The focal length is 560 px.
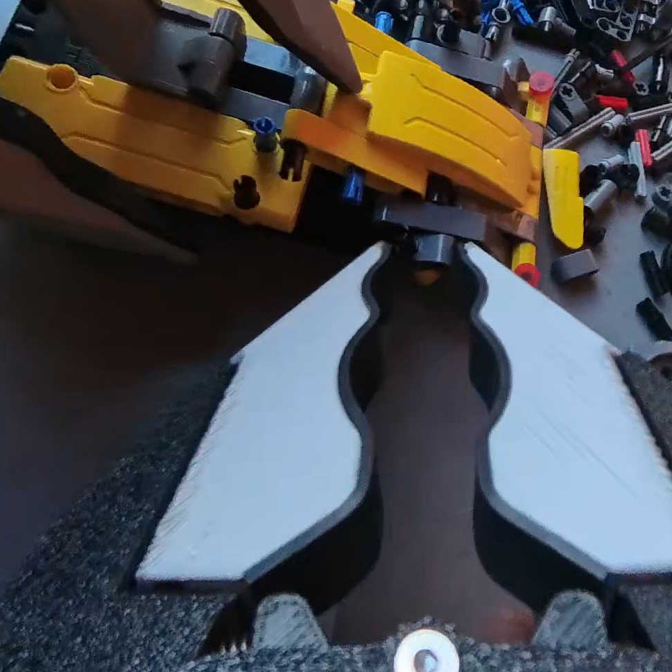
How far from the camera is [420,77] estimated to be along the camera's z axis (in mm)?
137

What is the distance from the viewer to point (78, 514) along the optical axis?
0.077 m

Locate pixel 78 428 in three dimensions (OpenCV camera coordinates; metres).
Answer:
(-0.061, 0.022, 0.154)

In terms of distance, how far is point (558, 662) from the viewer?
0.166ft

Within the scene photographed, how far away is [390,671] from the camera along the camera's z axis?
53 mm

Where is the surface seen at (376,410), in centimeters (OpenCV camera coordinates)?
(1.3, 2.1, 16.1)

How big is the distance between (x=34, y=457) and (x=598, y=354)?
0.133 metres

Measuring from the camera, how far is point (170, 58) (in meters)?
0.142

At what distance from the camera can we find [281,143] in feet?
0.439

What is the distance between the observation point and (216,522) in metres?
0.073

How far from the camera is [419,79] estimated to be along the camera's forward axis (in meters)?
0.136

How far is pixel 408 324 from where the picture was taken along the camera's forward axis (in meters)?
0.169

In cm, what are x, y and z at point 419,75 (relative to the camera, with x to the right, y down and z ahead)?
(2.2, -6.6, 13.7)
